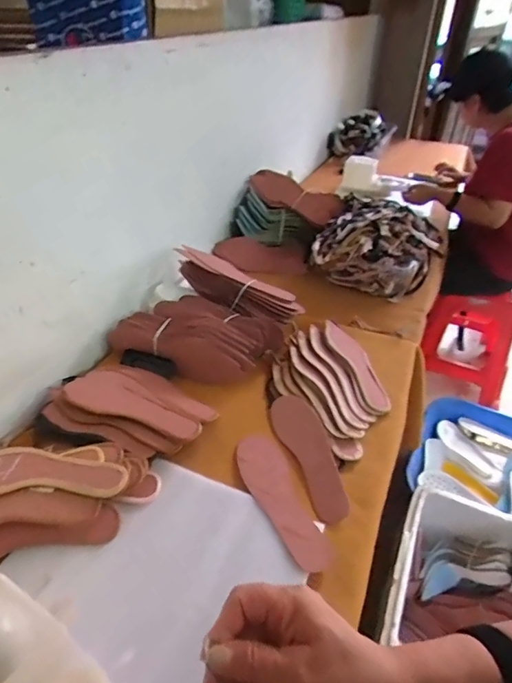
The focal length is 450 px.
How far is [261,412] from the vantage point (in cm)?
81.1

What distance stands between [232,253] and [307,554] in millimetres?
898

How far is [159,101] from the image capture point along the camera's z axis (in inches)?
36.61

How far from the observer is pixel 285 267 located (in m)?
1.276

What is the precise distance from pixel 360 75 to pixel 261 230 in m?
1.513

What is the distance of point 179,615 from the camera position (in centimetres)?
53.3

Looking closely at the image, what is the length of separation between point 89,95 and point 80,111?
3.1 cm

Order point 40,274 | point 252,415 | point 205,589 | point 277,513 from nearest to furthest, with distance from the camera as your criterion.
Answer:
point 205,589
point 277,513
point 40,274
point 252,415

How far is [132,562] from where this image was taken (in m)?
0.582

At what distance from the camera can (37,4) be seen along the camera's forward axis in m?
1.002

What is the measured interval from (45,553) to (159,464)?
18.8 cm

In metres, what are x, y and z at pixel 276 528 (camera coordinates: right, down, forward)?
(0.029, 0.262, 0.629)

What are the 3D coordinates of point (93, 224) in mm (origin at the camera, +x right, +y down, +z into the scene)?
(-294, -211, 809)

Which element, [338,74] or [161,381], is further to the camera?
[338,74]

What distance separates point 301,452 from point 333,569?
0.647 feet

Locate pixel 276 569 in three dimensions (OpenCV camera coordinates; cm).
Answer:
(2.6, 29.6, 58.1)

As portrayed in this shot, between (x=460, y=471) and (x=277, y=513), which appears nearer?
(x=277, y=513)

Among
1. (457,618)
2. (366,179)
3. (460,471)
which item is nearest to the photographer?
(457,618)

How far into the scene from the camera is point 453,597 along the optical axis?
43.14 inches

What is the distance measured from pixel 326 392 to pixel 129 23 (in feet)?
2.958

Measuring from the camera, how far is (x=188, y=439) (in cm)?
71.2

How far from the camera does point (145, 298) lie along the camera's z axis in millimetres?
1025

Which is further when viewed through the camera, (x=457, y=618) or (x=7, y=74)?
(x=457, y=618)
